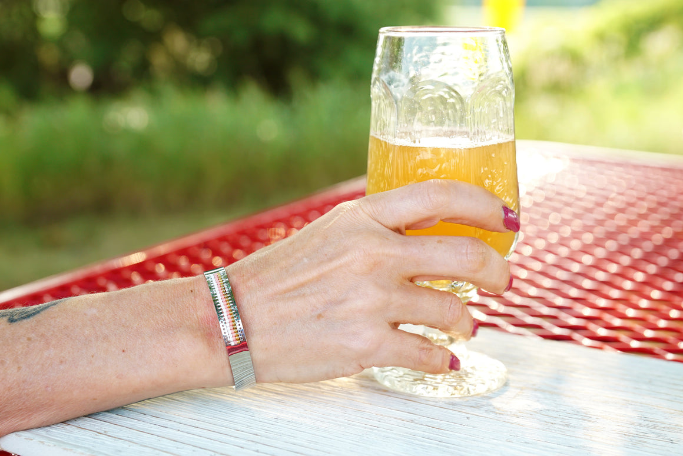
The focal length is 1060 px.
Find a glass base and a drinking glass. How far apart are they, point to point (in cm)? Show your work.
Glass base: pixel (450, 383), depth ≈ 52.6 cm
Drinking glass: pixel (445, 141), depth ≈ 51.2 cm
Difference in the image plane ≈ 11.8 cm
Depth difference = 52.6 - 51.2 = 1.4 cm
Distance = √(difference in the image plane² + depth difference²) = √(11.8² + 1.4²) = 11.9 cm
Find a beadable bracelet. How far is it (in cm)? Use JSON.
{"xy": [231, 328], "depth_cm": 49.9}
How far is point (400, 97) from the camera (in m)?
0.520
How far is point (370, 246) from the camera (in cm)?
49.3
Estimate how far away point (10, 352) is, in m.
0.488
